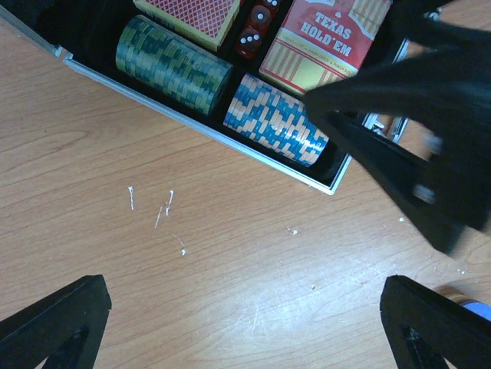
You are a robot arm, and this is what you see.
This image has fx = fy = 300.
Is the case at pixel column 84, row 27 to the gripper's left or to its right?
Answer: left
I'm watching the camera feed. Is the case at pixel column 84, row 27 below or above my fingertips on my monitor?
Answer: above
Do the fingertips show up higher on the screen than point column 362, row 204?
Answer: no
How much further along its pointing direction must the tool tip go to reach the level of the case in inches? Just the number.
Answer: 5.5
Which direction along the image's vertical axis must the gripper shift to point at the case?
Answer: up
